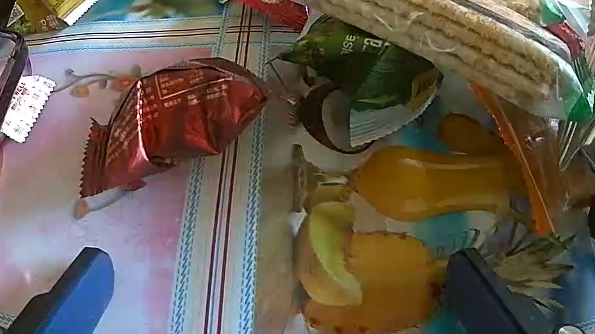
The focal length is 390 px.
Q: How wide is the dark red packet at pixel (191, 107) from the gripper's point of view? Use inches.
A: 1.1 in
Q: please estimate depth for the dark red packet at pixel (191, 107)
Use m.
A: 0.108 m
